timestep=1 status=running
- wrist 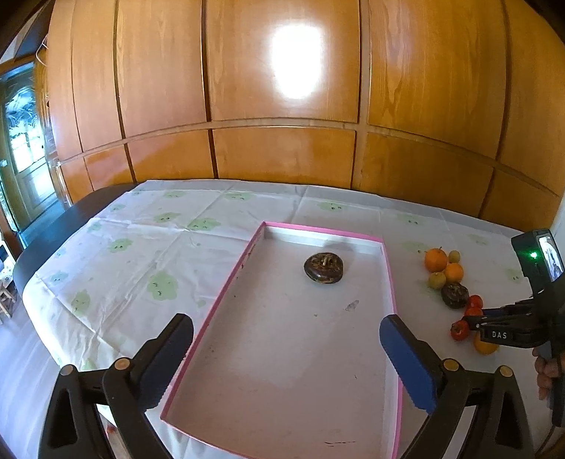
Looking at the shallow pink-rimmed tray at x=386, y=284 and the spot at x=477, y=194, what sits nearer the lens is the shallow pink-rimmed tray at x=386, y=284.
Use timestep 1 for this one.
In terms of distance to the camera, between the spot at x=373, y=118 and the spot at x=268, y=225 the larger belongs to the spot at x=373, y=118.
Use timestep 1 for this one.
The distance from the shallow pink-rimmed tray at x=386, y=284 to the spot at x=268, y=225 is 19.3cm.
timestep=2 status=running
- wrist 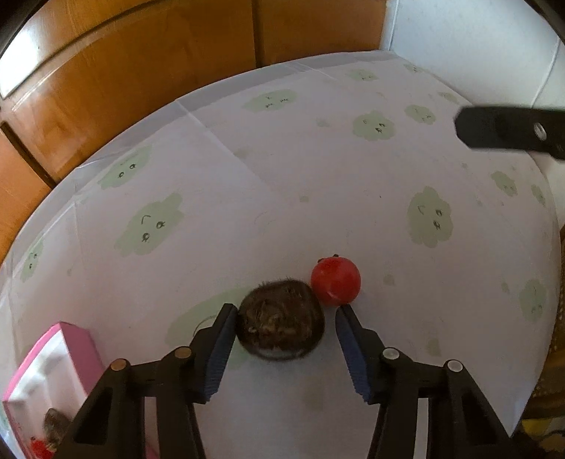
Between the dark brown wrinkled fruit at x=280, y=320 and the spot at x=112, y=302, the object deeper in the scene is the spot at x=112, y=302.
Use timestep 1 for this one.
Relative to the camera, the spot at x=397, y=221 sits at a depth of 41.6cm.
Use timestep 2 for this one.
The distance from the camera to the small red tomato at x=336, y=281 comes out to 11.1cm.
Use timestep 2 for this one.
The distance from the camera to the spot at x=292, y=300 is 10.6cm.
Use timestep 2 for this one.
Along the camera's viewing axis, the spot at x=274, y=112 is 22.6cm out.
